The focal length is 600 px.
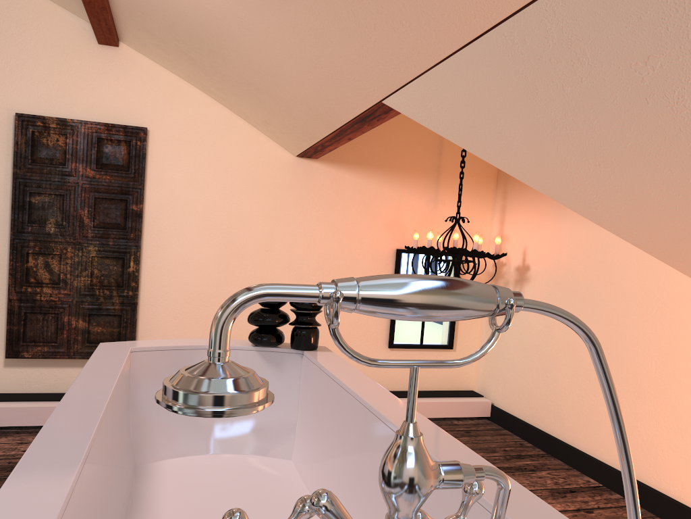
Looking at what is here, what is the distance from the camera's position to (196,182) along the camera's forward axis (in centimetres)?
341

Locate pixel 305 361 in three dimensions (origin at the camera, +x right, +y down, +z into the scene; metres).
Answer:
(-0.14, 0.28, 2.12)

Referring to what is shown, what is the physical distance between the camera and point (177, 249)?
3405mm

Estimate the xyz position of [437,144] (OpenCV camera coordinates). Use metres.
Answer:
(0.59, -0.88, 3.81)

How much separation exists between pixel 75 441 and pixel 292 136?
2389 millimetres

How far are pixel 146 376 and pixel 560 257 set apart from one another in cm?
225

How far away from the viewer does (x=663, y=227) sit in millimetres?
1299

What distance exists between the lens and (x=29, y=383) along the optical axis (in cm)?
326

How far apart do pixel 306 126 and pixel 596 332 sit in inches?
68.6

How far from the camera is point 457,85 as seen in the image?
1.65m

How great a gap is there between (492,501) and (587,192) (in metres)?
0.84

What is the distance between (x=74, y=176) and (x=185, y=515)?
221cm

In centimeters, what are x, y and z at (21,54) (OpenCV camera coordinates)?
(-170, -120, 314)

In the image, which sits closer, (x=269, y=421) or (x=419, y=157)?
(x=269, y=421)

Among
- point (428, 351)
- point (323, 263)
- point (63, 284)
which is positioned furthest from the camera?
point (428, 351)

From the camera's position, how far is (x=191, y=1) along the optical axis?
2.26 meters

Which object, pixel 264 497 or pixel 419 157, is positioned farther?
pixel 419 157

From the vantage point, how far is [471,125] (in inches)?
67.3

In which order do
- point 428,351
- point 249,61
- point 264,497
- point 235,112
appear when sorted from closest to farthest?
point 264,497, point 249,61, point 235,112, point 428,351

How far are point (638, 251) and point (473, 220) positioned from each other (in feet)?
4.36

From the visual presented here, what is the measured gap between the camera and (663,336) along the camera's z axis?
2.54 m

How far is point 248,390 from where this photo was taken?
355 mm

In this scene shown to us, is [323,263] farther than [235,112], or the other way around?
[323,263]
